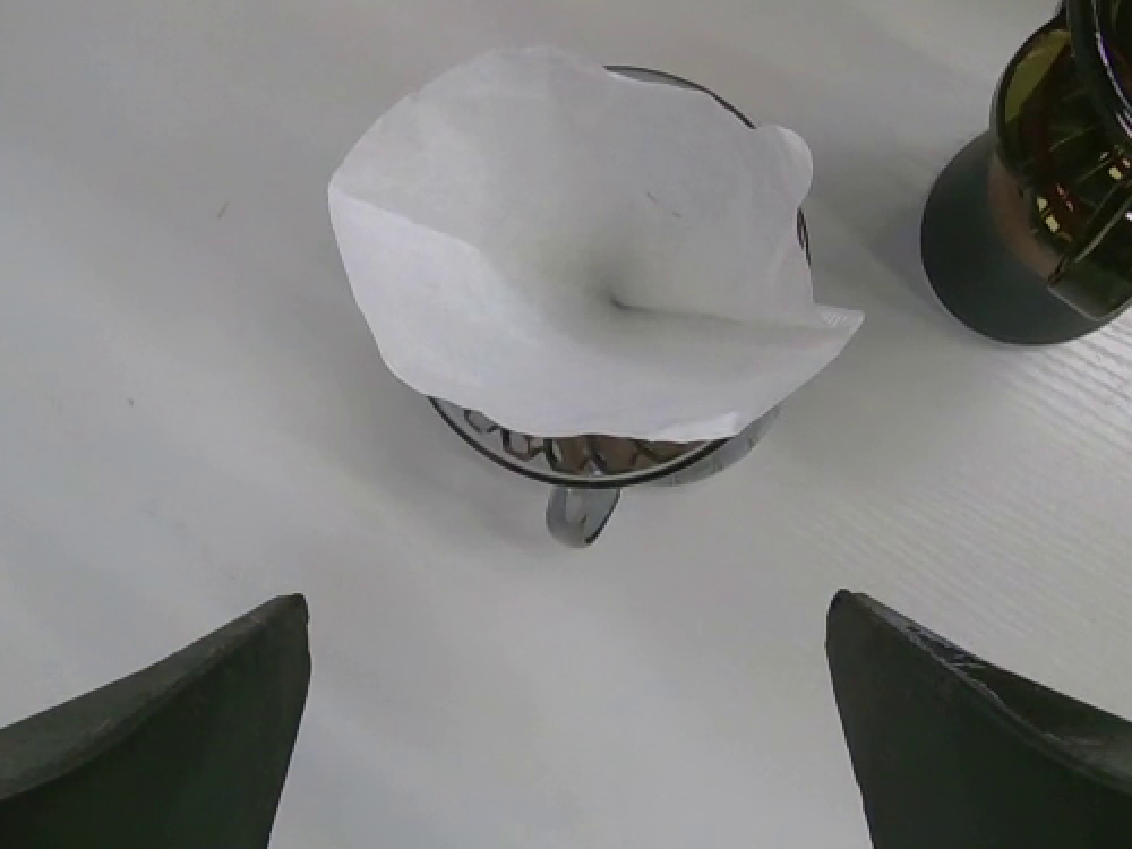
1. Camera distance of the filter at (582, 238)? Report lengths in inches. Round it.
10
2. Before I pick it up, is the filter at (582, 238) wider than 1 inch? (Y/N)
Y
